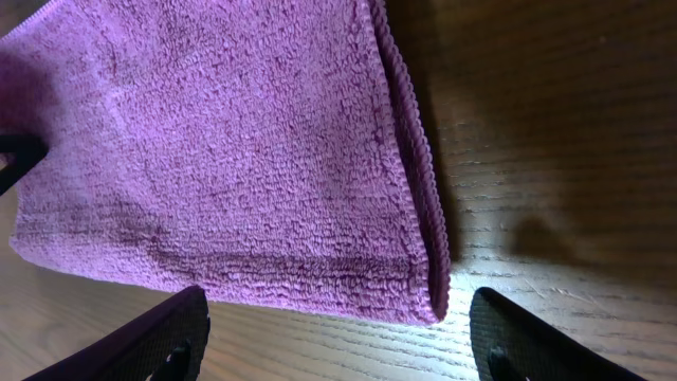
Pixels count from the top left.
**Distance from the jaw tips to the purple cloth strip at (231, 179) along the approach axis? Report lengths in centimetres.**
around 6.6cm

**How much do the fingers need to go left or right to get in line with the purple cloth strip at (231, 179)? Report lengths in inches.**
left 1.8in

